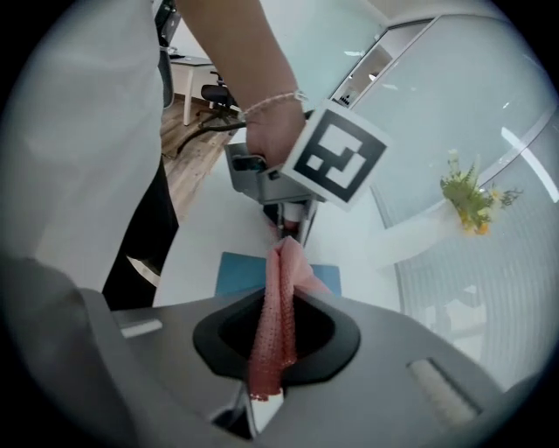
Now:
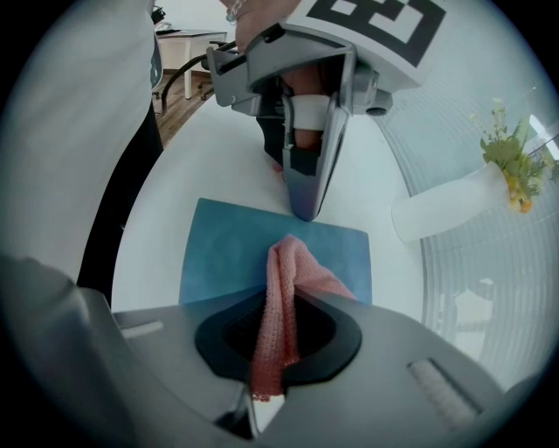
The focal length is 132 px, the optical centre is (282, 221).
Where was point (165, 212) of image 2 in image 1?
[197, 261]
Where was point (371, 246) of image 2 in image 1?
[345, 276]
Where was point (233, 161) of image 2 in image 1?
[241, 221]
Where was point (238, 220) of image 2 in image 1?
[248, 267]
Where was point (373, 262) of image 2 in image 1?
[346, 288]
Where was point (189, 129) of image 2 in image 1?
[205, 192]
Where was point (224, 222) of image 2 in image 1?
[240, 268]
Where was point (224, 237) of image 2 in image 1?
[240, 278]
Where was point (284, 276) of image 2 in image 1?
on the gripper
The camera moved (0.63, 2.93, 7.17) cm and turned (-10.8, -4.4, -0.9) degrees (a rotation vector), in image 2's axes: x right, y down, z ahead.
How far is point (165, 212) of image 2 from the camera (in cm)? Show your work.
Match in image 1: (197, 261)
Lens distortion: too large to triangulate
Depth by eye ≈ 9.9 cm
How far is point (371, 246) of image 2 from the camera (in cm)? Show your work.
Match in image 1: (345, 276)
Lens distortion: too large to triangulate
Depth by eye ≈ 19.2 cm
